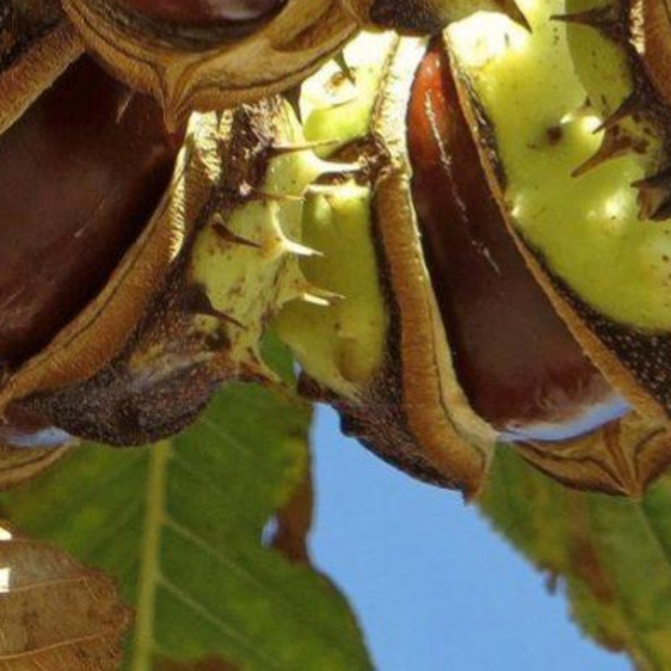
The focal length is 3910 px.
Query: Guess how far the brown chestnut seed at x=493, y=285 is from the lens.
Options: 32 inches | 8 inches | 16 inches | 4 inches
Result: 16 inches
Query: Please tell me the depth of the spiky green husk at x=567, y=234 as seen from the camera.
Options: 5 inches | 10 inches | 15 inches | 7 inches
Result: 15 inches
